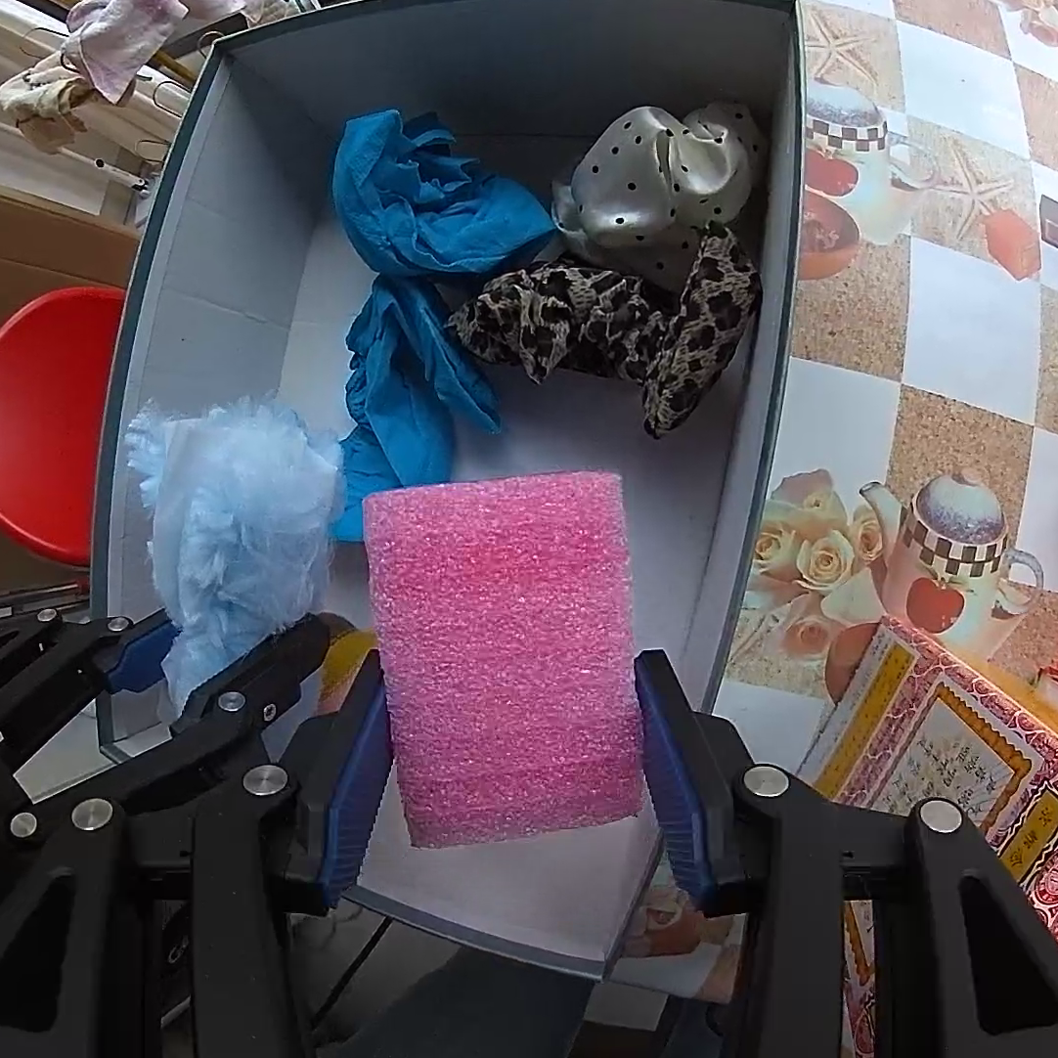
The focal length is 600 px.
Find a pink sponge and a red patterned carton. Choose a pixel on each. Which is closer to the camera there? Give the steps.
Pink sponge: pixel (497, 585), depth ≈ 11.1 cm
Red patterned carton: pixel (888, 757), depth ≈ 14.3 cm
Compare the depths: 11.1 < 14.3
Closer to the camera: pink sponge
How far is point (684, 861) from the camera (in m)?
0.070
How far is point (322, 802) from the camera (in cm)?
7.1
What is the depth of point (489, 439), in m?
0.236
